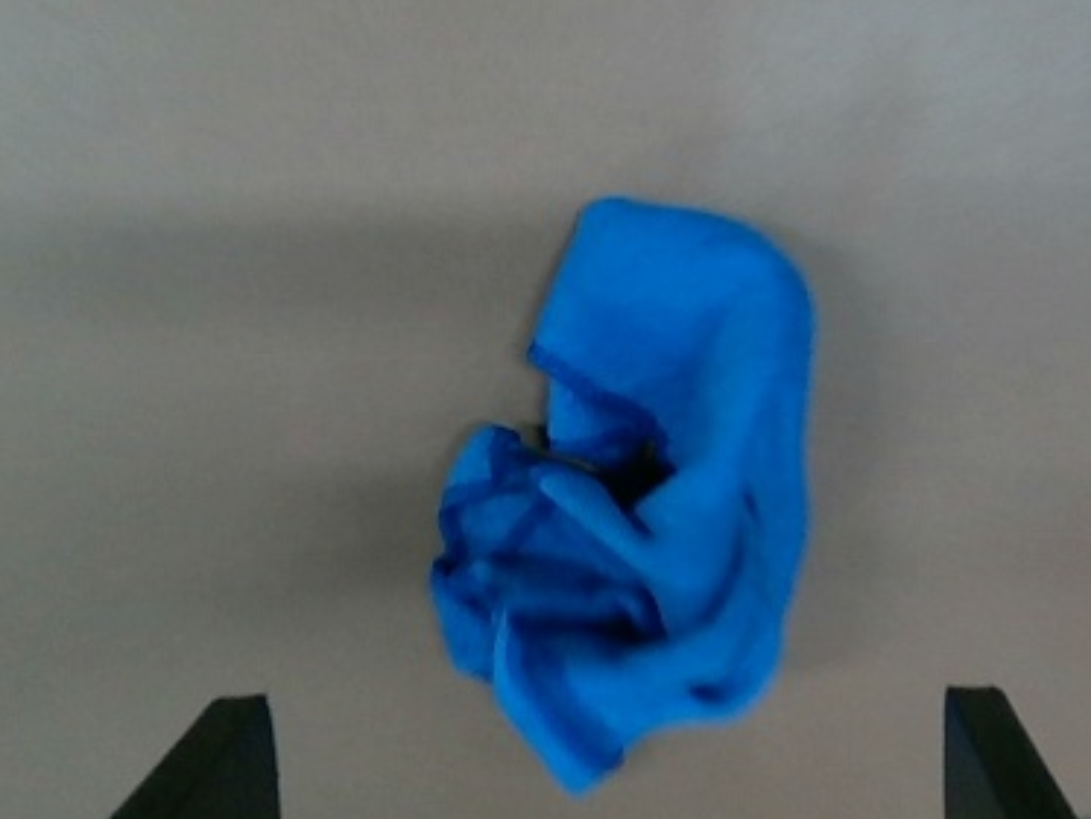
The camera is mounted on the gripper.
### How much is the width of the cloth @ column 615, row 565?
Just about 9.6 cm.

